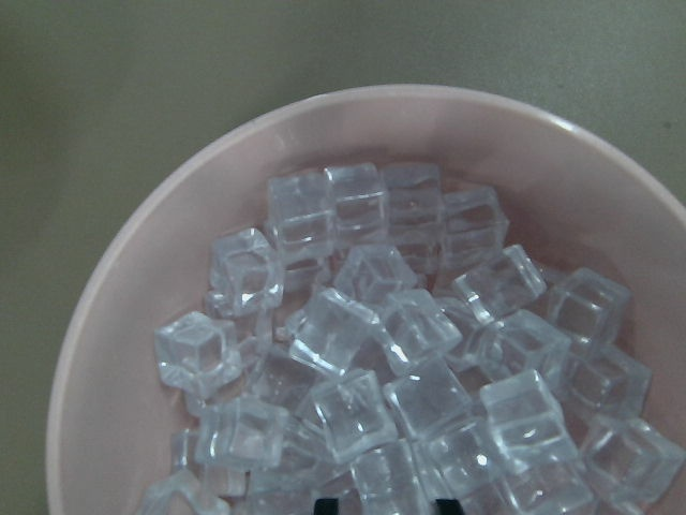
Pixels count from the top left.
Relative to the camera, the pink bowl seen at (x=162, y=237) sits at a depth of 15.3 cm.
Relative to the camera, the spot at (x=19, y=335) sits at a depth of 24.2 cm.
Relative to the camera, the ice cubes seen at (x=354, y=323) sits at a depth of 17.2 cm.
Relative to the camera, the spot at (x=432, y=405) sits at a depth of 16.9 cm.
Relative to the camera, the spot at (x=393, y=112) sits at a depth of 15.1 cm.
